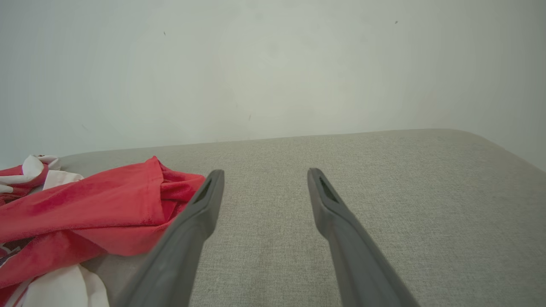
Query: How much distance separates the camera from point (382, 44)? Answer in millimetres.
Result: 492 millimetres
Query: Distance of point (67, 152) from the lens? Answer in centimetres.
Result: 73.9 centimetres
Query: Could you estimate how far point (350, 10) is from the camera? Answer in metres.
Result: 0.468 metres
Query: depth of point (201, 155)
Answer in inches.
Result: 15.8 inches
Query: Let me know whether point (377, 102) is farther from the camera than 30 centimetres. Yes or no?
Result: Yes
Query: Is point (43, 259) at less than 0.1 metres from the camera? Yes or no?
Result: No
